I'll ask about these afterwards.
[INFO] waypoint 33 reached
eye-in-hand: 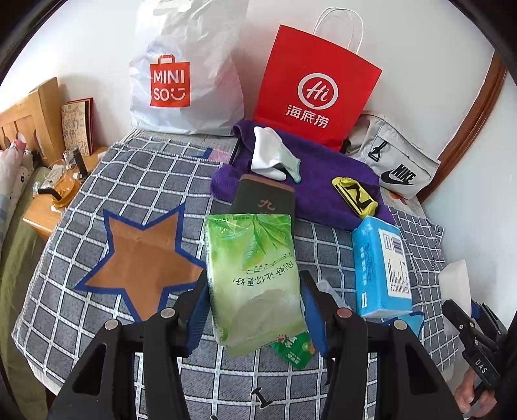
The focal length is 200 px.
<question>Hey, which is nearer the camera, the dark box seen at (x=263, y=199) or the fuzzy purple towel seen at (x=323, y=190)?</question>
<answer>The dark box.</answer>
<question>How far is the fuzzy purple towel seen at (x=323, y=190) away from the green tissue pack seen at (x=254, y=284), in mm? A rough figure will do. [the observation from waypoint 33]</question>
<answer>Approximately 326 millimeters.</answer>
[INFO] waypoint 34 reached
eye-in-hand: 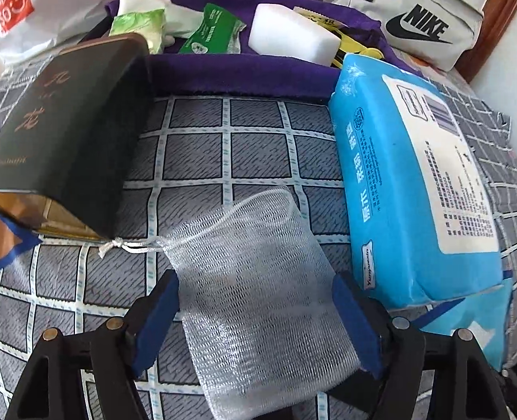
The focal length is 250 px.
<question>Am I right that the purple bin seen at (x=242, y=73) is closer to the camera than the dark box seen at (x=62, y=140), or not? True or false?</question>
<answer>False.</answer>
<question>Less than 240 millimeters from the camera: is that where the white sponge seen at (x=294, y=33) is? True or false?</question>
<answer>True.</answer>
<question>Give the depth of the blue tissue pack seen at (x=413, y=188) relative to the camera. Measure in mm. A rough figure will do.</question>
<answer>Approximately 91 millimeters.</answer>
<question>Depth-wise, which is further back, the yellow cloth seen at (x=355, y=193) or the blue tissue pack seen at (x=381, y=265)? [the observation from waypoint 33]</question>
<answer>The yellow cloth.</answer>
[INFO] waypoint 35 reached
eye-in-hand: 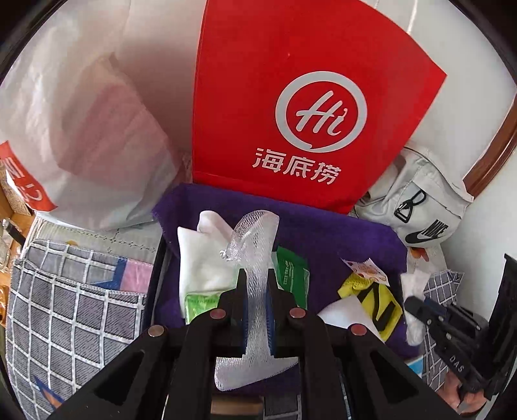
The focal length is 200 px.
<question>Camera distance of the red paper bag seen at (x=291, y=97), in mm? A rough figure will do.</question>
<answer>Approximately 138 millimeters.</answer>
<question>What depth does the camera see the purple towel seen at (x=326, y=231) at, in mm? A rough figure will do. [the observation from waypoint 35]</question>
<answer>Approximately 262 millimeters.</answer>
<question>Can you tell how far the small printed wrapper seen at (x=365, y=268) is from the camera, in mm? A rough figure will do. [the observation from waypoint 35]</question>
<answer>Approximately 236 millimeters.</answer>
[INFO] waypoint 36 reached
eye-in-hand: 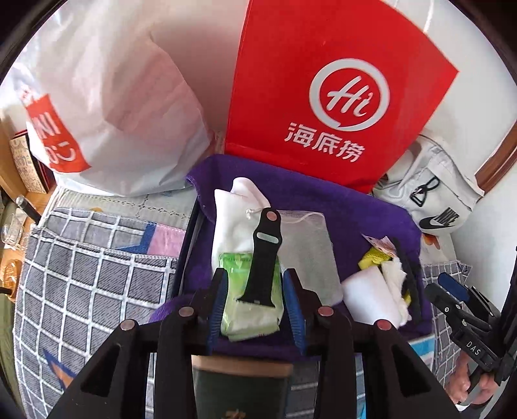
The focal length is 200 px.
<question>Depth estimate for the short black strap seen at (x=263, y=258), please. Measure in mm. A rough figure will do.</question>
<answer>Approximately 170 millimeters.</answer>
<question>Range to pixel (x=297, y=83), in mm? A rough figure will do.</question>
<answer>Approximately 149 millimeters.</answer>
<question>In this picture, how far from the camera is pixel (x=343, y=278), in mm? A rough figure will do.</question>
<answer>Approximately 224 millimeters.</answer>
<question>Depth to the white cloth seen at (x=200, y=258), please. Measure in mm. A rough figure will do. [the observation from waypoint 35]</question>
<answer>Approximately 164 millimeters.</answer>
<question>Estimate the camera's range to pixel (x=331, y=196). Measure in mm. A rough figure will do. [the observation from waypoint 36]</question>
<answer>Approximately 257 millimeters.</answer>
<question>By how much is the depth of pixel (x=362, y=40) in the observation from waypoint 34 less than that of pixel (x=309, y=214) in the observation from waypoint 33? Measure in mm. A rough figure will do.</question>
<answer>95 millimeters.</answer>
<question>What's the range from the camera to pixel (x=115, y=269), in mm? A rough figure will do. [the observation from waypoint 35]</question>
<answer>Approximately 180 millimeters.</answer>
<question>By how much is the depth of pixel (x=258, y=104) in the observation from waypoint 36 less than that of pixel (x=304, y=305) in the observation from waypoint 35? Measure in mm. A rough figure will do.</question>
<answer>27 millimeters.</answer>
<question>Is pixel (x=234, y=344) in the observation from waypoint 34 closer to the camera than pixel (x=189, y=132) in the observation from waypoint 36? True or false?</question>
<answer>True.</answer>
